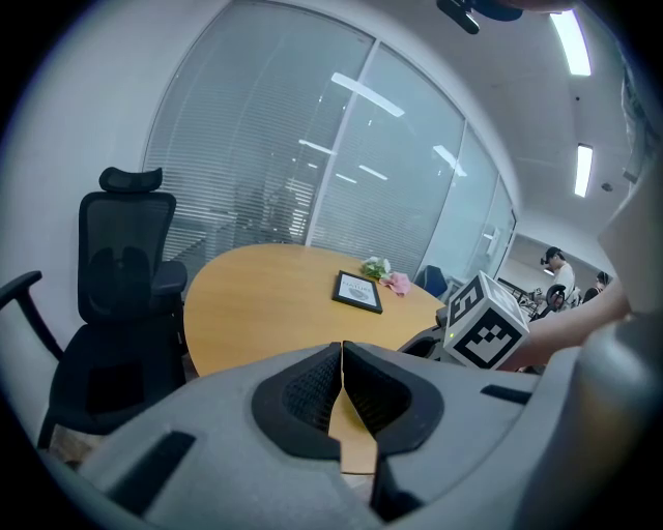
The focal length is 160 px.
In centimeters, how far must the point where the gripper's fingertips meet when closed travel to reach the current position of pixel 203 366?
21.0

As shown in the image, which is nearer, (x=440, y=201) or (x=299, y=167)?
(x=299, y=167)

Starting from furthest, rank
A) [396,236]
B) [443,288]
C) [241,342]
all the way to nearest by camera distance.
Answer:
[443,288] > [396,236] > [241,342]

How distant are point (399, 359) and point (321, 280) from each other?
1.514 ft

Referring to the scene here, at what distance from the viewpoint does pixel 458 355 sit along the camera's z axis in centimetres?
11.5

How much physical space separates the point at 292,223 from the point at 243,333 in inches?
29.18

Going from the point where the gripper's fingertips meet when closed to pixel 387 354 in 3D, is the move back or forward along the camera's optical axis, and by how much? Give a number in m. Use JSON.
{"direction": "back", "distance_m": 0.024}

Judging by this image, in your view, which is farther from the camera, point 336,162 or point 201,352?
point 336,162

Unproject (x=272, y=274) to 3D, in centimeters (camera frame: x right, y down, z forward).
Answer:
(-19.3, 2.5, 46.2)

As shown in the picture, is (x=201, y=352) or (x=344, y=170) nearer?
(x=201, y=352)

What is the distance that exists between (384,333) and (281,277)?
1.084 ft

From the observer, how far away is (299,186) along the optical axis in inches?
31.55

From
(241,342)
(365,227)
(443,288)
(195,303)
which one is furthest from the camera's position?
(443,288)

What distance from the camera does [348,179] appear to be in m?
0.859

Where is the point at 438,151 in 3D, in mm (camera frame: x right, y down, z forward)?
(828, -930, 956)

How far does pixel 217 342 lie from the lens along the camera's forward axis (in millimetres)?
198

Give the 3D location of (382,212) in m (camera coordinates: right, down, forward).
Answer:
(0.323, -0.373, 1.021)

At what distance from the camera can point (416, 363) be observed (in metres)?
0.072

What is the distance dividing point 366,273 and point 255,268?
478mm

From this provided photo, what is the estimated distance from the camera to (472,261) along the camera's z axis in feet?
5.475

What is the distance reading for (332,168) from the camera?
2.627 feet

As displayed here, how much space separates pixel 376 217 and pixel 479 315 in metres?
1.003

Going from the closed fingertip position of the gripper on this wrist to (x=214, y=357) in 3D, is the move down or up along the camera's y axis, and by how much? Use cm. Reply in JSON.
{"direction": "down", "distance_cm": 7.8}

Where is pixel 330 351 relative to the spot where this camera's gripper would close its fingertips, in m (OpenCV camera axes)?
(-0.011, 0.001, -0.017)

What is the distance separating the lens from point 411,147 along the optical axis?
0.884 meters

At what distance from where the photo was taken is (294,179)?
0.777 m

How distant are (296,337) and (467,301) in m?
0.267
